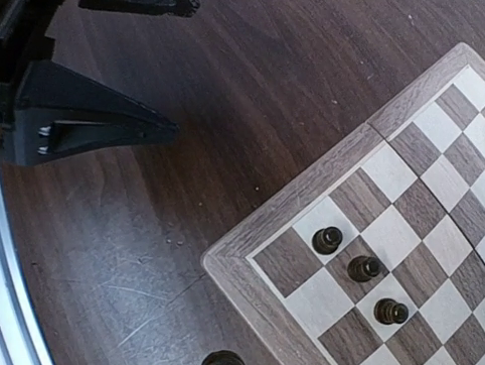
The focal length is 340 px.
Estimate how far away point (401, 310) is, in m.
0.159
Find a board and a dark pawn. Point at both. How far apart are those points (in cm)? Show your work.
Board: pixel (427, 192), depth ≈ 19.3 cm
Dark pawn: pixel (328, 238), depth ≈ 18.9 cm
Difference in the image plane ≈ 7.8 cm
Depth difference = 19.3 − 18.9 = 0.4 cm
Distance = √(difference in the image plane² + depth difference²) = √(7.8² + 0.4²) = 7.8 cm
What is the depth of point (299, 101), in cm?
24.3
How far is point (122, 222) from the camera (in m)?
0.241
